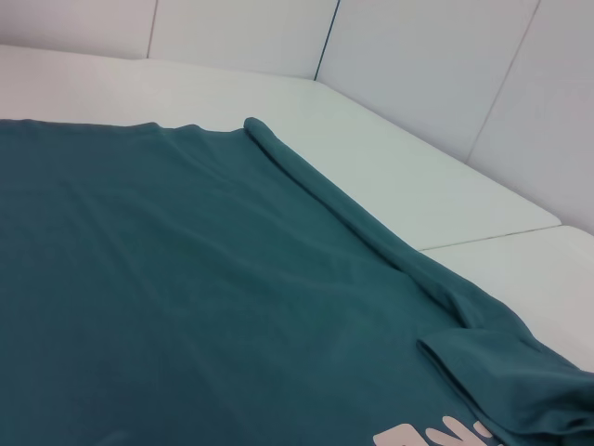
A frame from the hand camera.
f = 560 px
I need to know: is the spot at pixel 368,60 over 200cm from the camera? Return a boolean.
false
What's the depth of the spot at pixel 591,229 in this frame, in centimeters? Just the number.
81.2
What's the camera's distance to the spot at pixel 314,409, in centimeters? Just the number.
33.4
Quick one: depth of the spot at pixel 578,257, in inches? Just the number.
27.8
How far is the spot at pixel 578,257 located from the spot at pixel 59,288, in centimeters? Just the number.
60.8
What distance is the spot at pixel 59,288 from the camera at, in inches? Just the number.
14.3
